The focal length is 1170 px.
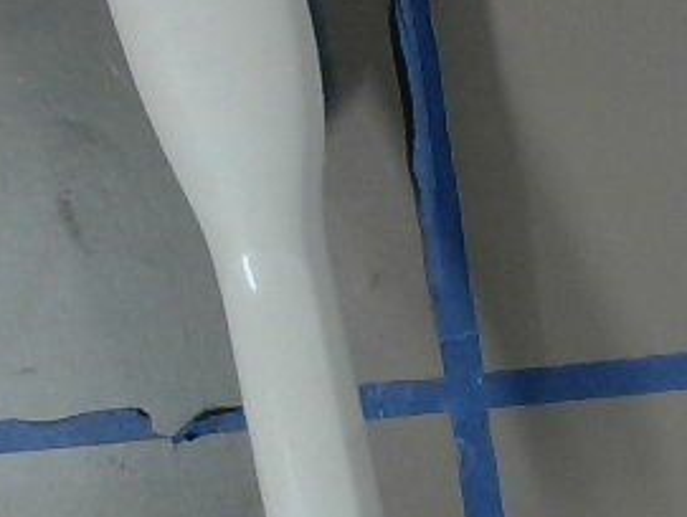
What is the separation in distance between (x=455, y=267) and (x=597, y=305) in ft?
0.116

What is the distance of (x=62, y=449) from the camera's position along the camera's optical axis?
31.9 centimetres

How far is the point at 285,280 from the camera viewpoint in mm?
228

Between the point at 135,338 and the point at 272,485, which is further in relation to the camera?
the point at 135,338

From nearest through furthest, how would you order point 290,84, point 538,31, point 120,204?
1. point 290,84
2. point 538,31
3. point 120,204

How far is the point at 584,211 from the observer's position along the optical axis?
11.04 inches

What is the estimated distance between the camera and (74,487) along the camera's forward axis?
12.67 inches

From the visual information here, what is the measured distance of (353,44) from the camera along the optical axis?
27.4cm

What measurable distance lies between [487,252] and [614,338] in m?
0.038

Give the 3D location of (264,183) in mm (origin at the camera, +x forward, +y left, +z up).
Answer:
(226, 15, 14)

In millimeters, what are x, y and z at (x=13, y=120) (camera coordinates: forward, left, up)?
(290, 83, 35)

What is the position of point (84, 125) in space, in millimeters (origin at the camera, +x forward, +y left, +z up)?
(288, 64, 33)

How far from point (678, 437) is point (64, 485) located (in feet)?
0.537

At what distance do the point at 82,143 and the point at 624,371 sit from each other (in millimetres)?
146

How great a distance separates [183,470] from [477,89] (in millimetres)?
129

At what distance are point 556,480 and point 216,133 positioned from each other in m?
0.138

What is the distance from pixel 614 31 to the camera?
26.6 centimetres

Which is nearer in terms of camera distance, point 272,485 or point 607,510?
point 272,485

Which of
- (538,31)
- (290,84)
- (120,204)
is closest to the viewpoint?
(290,84)

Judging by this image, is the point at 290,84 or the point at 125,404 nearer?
the point at 290,84

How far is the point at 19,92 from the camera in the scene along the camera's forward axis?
288 millimetres

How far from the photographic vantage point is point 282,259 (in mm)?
228

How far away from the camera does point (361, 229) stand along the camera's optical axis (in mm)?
288
